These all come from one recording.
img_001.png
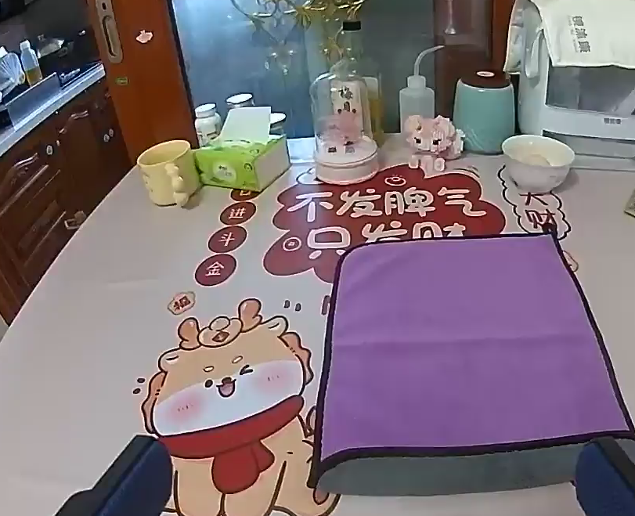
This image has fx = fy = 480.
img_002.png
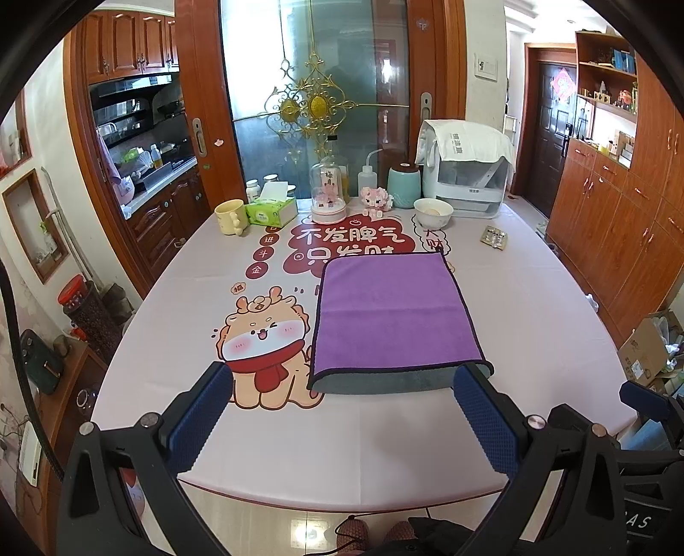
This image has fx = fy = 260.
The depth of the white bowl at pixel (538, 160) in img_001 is 27 inches.
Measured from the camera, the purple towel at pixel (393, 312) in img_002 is 19 inches away.
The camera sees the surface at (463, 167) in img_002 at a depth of 25 inches.
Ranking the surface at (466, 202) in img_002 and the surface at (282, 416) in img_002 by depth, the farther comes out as the surface at (466, 202) in img_002.
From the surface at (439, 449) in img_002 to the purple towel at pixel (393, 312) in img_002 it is 10 inches.
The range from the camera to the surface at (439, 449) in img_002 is 12 inches.
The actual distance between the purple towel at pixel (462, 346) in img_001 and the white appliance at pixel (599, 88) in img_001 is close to 20 inches.
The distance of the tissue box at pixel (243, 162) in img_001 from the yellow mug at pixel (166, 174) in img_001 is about 5 inches.
